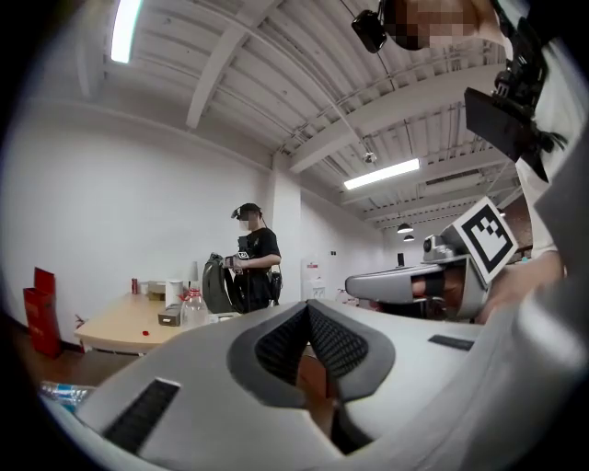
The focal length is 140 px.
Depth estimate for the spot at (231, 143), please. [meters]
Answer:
1.55 m
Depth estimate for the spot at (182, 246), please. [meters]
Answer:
1.15 m
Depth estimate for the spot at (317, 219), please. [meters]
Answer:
2.80 m
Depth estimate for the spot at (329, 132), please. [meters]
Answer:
1.57 m
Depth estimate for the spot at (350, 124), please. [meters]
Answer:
1.22 m
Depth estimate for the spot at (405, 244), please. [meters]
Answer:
4.32 m
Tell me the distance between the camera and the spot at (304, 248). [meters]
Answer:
2.40 m
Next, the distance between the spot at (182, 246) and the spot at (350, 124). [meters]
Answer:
2.15 m
